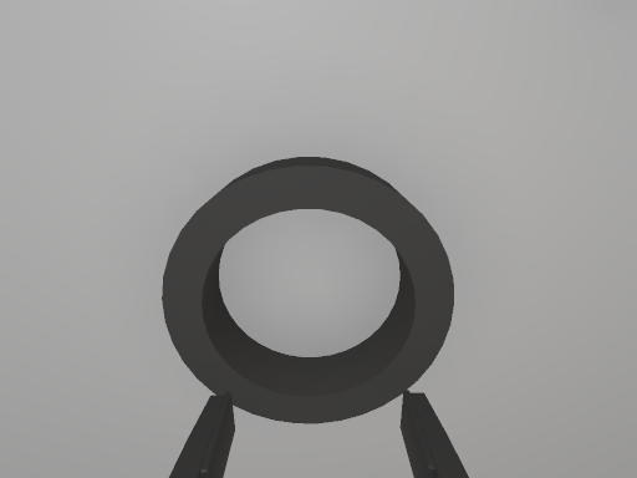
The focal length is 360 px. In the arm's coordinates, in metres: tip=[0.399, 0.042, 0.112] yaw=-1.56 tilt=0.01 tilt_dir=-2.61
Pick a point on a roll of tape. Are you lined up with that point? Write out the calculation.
Roll of tape: pixel (295, 376)
Going straight down, the gripper lands at: (316, 343)
Error right in the image ≈ -0.009 m
Error up in the image ≈ -0.006 m
Image right, in the arm's axes = (cos(yaw), sin(yaw)) = (cos(-1.56), sin(-1.56)) = (0.011, -1.000)
Image up, in the arm's axes = (-sin(yaw), cos(yaw)) = (1.000, 0.011)
Move = error right × image right + error up × image up = -0.009 × (0.011, -1.000) + (-0.006) × (1.000, 0.011) = (-0.006, 0.009) m
Goal = tip + move = (0.399, 0.042) + (-0.006, 0.009) = (0.393, 0.051) m
Length of the move = √((-0.006)² + 0.009²) = 0.011 m
Lined up (within 0.02 m)? 0.011 < 0.02, so yes
